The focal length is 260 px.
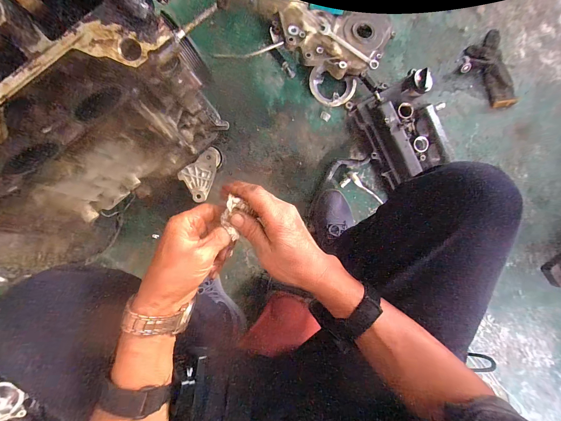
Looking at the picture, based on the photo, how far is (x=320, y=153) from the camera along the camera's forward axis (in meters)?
0.695

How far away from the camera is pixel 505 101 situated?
0.677 metres

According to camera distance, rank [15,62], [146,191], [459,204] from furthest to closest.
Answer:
[146,191] > [459,204] > [15,62]

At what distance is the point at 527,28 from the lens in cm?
69.4

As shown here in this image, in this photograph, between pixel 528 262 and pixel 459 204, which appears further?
pixel 528 262

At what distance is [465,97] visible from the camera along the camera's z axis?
685 millimetres

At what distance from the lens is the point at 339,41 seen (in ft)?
1.990

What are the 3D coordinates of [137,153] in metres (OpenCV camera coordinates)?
(-0.238, -0.095, 0.438)

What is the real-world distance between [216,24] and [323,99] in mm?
316

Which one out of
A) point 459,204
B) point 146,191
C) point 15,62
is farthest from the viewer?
point 146,191

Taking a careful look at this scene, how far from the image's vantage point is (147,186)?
0.657 m

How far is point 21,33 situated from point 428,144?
676 millimetres

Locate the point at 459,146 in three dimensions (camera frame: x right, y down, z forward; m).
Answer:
(0.473, -0.168, 0.692)

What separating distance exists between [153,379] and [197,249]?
0.428 ft

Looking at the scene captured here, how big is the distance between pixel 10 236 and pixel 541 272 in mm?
1112

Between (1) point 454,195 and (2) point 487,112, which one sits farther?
(2) point 487,112

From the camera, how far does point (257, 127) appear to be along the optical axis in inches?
26.92

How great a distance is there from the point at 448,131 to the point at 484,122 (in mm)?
89

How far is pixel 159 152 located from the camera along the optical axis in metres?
0.476

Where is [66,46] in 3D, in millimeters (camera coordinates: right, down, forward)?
(-136, -104, 166)

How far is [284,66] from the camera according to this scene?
663 mm

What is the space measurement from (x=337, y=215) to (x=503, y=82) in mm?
552
